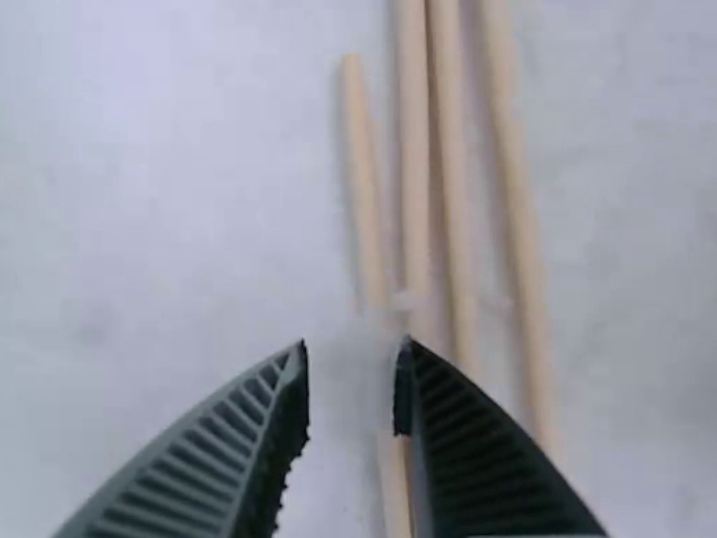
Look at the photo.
How much farther from the camera is the chopsticks at (x=436, y=128) than the point at (x=479, y=413)?
1.0in
Depth estimate for the point at (x=428, y=31), please.
4.9in
Quick one: depth of the point at (x=641, y=349)?
5.2in
Along the viewing direction, how far away is the point at (x=501, y=265)?
5.2in
